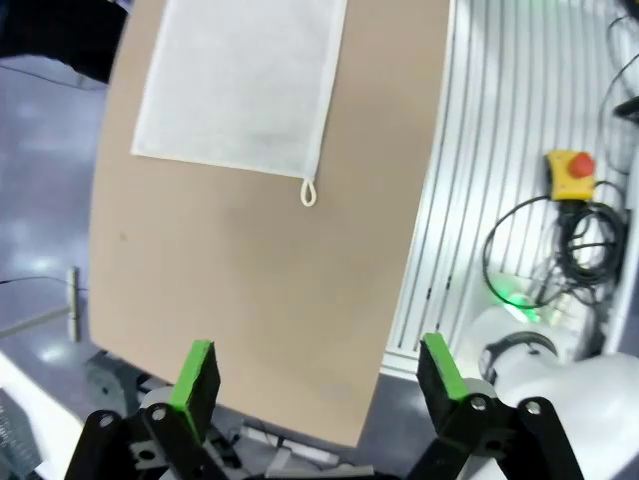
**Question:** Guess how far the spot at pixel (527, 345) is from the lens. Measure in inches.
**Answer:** About 17.3 inches from the camera.

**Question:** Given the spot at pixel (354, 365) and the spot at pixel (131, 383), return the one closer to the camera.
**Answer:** It looks like the spot at pixel (354, 365) is nearer.

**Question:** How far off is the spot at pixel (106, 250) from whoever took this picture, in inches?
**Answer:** The camera is 24.7 inches from the spot at pixel (106, 250).

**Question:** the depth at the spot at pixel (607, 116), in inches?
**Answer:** Depth: 19.3 inches.

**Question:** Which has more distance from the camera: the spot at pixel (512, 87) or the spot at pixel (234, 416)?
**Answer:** That would be the spot at pixel (234, 416).

